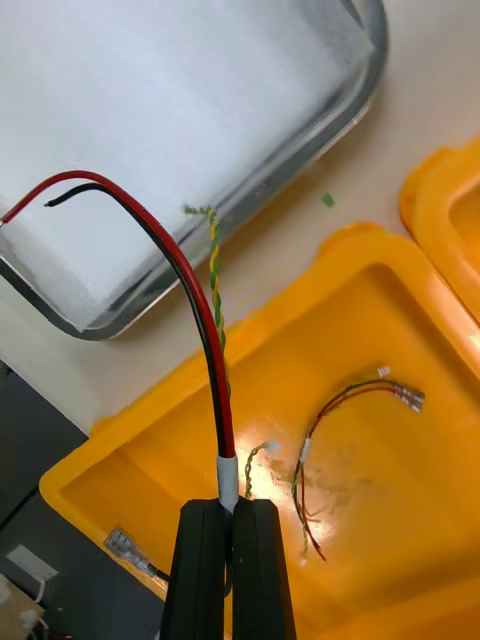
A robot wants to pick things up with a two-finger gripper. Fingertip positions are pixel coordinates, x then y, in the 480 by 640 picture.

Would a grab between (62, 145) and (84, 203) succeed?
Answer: No

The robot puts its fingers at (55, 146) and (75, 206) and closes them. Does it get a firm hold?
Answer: No

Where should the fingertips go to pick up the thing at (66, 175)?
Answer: [[46, 154], [68, 205]]

